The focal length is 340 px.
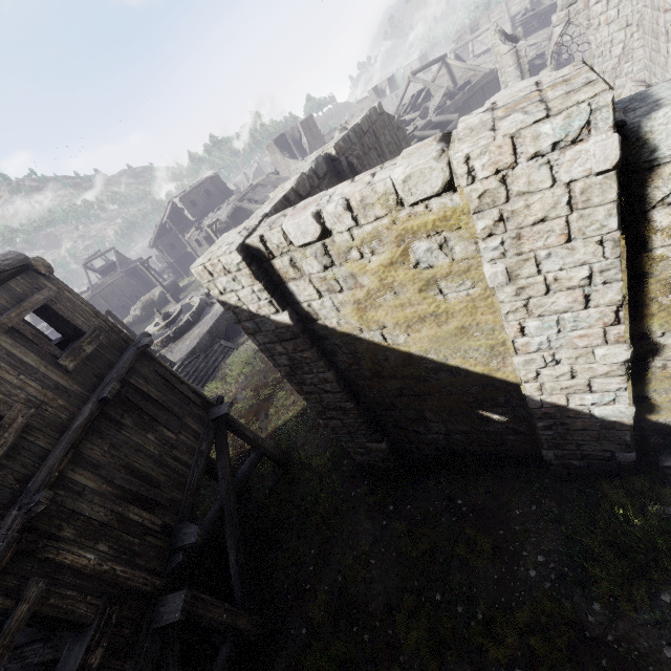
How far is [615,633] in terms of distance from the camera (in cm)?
480

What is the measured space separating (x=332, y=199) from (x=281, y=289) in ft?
6.48

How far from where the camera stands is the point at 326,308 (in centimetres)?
597

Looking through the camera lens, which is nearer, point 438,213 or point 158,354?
point 438,213

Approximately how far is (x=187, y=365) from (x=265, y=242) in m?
17.6

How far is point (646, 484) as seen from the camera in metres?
5.63

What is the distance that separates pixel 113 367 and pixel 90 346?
0.65 m

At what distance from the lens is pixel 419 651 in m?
6.00

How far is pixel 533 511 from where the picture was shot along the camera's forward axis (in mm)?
6609

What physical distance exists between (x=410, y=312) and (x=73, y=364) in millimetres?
6619

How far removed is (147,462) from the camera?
23.4 ft

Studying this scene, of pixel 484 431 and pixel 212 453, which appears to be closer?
pixel 484 431

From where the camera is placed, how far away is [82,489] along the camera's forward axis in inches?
229

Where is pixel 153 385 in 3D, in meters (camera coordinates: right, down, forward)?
(-4.50, 1.23, 8.30)

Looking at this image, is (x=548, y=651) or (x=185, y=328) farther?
(x=185, y=328)

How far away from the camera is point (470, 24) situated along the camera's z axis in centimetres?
4681

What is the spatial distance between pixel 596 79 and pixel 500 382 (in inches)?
170

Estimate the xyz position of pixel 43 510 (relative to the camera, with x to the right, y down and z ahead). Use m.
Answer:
(-4.54, 2.72, 5.22)

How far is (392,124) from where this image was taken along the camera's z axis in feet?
44.8

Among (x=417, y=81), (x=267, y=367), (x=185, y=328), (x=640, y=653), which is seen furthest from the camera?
(x=417, y=81)

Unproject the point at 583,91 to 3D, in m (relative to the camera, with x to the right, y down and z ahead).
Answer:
(2.15, -2.11, 2.91)

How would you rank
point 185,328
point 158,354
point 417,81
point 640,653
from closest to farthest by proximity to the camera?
point 640,653 < point 158,354 < point 185,328 < point 417,81

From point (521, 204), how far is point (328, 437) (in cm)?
1031
